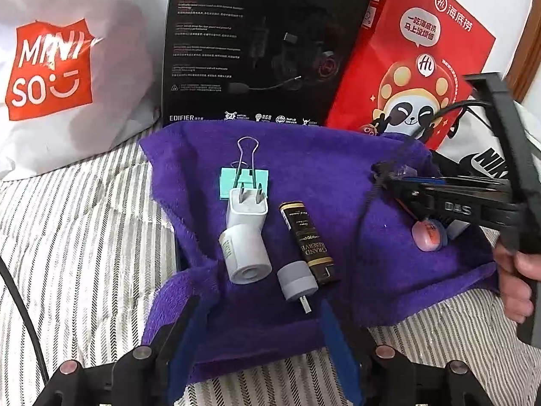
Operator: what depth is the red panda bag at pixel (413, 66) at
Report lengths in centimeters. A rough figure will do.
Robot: 24
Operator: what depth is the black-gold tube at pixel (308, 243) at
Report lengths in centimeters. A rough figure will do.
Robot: 20
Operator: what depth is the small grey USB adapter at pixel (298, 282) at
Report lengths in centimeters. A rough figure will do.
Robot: 16
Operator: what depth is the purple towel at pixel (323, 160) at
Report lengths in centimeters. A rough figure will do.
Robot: 28
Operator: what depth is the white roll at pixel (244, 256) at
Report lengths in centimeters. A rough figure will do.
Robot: 16
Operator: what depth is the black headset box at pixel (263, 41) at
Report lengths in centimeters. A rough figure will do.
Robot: 22
